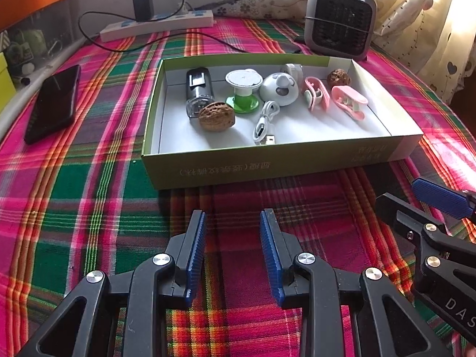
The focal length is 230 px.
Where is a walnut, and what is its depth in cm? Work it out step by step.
Position in the image: (217, 116)
Opposite edges: (198, 117), (235, 117)
Apparent size = 235 - 198 = 37 px
Real size ≈ 2.9 cm
Distance = focal length * real size / apparent size = 230 * 2.9 / 37 = 18.0 cm
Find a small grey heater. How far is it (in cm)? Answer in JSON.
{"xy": [341, 14], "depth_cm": 27.3}
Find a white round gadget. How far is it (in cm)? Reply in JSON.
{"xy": [280, 88], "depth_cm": 21.0}
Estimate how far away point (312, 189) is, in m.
0.158
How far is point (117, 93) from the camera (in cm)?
23.9
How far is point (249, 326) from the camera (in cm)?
9.7
